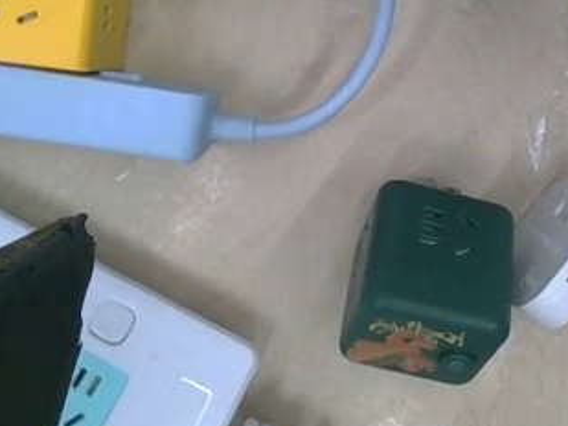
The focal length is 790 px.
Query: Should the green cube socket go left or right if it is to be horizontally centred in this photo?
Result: left
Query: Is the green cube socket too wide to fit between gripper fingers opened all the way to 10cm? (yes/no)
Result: no
